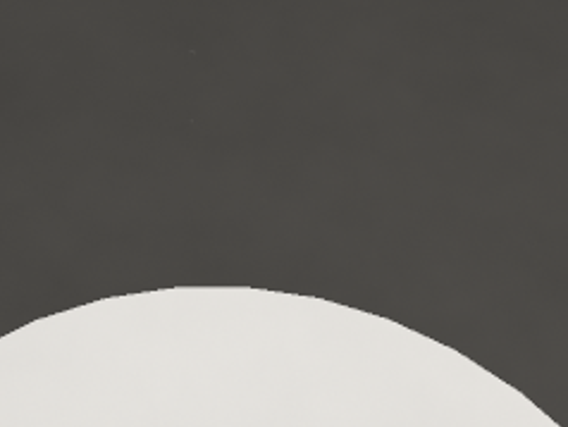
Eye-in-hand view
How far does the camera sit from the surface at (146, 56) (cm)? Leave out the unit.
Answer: 34.6
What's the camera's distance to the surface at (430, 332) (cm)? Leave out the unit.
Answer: 30.0
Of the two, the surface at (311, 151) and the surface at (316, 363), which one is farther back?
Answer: surface at (311, 151)
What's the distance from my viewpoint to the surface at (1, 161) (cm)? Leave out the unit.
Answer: 31.0
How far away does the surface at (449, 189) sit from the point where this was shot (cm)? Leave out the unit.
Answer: 33.3
